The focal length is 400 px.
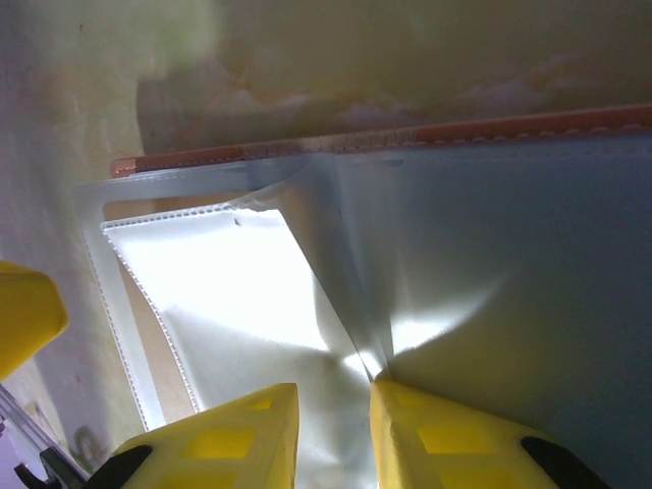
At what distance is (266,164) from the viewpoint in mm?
89

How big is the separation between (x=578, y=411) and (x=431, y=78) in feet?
0.20

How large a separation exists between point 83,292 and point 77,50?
0.12 meters

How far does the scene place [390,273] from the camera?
0.251 feet

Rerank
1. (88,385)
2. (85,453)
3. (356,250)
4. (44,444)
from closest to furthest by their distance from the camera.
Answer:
1. (356,250)
2. (88,385)
3. (85,453)
4. (44,444)

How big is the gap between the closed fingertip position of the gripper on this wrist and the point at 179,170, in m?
0.07

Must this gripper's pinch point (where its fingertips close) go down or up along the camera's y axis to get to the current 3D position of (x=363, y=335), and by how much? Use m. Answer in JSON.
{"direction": "up", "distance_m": 0.017}

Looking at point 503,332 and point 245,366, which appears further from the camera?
point 245,366

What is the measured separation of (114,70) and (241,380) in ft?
0.34

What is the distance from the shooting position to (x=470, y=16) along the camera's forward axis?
0.06 metres

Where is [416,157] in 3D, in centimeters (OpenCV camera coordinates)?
(1.5, -1.5, 6.7)

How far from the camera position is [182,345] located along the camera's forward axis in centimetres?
12.6

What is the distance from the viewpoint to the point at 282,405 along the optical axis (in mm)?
78

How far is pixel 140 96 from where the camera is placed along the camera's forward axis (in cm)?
11.7

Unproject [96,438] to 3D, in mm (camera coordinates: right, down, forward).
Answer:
(-163, 136, 275)

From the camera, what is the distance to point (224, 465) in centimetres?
5.9

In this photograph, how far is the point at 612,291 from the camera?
5.6 cm

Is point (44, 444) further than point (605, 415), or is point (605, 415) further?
point (44, 444)

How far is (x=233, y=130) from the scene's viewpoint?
9.8cm

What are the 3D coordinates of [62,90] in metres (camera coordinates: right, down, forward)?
(-0.098, -0.057, 0.145)

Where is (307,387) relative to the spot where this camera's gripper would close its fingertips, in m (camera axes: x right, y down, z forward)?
(-0.007, 0.000, 0.008)

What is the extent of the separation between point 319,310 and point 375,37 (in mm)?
55

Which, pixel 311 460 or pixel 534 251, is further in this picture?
pixel 311 460

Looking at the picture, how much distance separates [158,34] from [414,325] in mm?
98

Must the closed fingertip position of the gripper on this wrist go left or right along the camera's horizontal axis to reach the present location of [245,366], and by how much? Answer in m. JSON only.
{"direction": "left", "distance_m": 0.026}

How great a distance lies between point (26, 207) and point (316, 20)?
0.21 metres

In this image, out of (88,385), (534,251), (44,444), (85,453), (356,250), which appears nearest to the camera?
(534,251)
